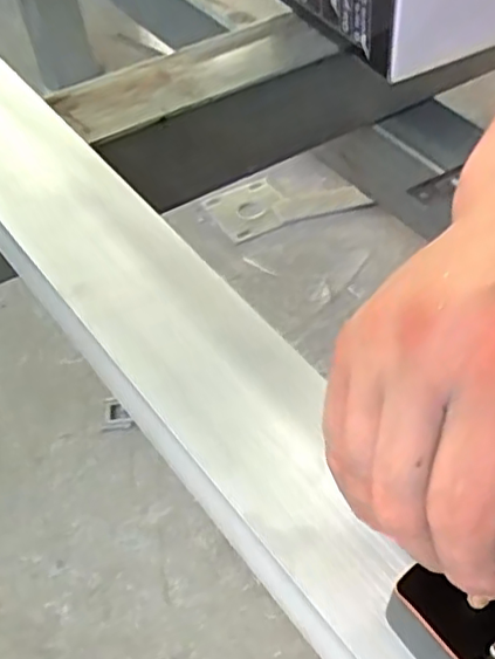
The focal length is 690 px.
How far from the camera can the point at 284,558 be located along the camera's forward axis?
0.251 m

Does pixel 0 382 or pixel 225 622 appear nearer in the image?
pixel 225 622

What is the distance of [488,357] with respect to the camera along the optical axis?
6.52 inches

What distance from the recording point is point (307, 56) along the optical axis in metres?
0.636

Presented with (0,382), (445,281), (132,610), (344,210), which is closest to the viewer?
(445,281)

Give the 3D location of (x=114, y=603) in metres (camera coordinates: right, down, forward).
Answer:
(-0.147, 0.299, 0.733)

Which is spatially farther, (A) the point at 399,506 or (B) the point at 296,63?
(B) the point at 296,63

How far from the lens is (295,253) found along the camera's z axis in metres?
1.136

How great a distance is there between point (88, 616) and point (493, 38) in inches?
26.28

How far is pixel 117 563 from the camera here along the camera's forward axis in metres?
0.766

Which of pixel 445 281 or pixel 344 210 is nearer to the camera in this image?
pixel 445 281

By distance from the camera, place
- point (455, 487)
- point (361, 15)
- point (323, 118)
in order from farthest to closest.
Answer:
point (323, 118)
point (361, 15)
point (455, 487)

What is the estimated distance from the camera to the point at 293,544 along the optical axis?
0.255 metres

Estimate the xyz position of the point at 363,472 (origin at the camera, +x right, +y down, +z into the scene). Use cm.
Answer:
(3.4, 4.2, 19.7)

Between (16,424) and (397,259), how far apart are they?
617 mm

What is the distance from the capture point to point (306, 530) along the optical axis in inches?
10.21

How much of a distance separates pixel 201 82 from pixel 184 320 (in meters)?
0.316

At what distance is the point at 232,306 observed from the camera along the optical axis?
355mm

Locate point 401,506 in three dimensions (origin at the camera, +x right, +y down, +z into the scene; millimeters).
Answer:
(42, 47, 179)

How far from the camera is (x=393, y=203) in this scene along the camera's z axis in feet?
2.278

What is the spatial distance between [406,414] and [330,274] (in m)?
0.923

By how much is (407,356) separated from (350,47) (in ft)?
1.687

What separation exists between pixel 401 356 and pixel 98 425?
2.462ft
